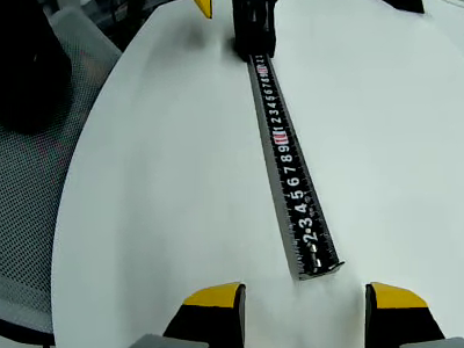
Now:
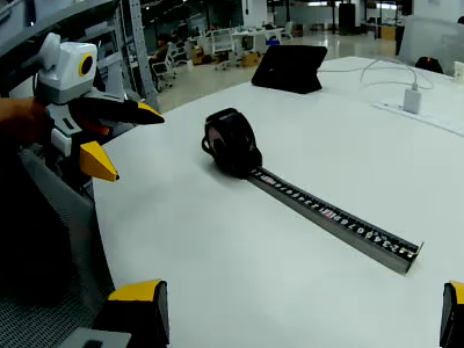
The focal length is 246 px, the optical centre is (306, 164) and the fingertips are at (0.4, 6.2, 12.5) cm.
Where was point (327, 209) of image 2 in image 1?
[285, 131]
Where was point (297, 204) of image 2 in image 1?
[262, 109]
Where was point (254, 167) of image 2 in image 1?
[262, 53]
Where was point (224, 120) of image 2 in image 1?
out of view
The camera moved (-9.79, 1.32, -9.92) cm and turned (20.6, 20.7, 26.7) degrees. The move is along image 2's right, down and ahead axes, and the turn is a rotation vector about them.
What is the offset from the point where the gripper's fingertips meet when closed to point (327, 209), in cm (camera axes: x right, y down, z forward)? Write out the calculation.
In image 1: (285, 131)
Lens distortion: small
Without the rotation = (285, 131) rotated by (-20.6, -20.7, -26.7) degrees = (196, 258)
Shift in x = 196 − 327 = -131 px
Pixels from centre = 196 − 306 = -110 px
Depth = (focal length × move right − pixels from centre × move ahead) / shift = (246 × (-9.79) − (-110) × (-9.92)) / (-131) = (-2408.34 − 1091.2) / (-131) = -3499.54 / (-131) = 26.7 cm
Right of the camera = (x − centre x) × depth / focal length = (327 − 306) × 26.7 / 246 = 2.3 cm
Down from the camera = (y − centre y) × depth / focal length = (209 − 164) × 26.7 / 246 = 4.9 cm
Offset = (right, down, depth) − fingertips = (2.3, 4.9, 26.7) − (0.4, 6.2, 12.5) = (1.9, -1.3, 14.2) cm
If I closed now, would that point be between the fingertips? no
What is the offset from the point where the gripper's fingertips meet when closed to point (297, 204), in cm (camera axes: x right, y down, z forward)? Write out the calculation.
In image 1: (262, 109)
Lens distortion: small
Without the rotation = (262, 109) rotated by (-20.6, -20.7, -26.7) degrees = (159, 248)
Shift in x = 159 − 297 = -138 px
Pixels from centre = 159 − 306 = -147 px
Depth = (focal length × move right − pixels from centre × move ahead) / shift = (246 × (-9.79) − (-147) × (-9.92)) / (-138) = (-2408.34 − 1458.24) / (-138) = -3866.58 / (-138) = 28.0 cm
Right of the camera = (x − centre x) × depth / focal length = (297 − 306) × 28.0 / 246 = -1.0 cm
Down from the camera = (y − centre y) × depth / focal length = (204 − 164) × 28.0 / 246 = 4.6 cm
Offset = (right, down, depth) − fingertips = (-1.0, 4.6, 28.0) − (0.4, 6.2, 12.5) = (-1.4, -1.6, 15.5) cm
If I closed now, would that point be between the fingertips? no
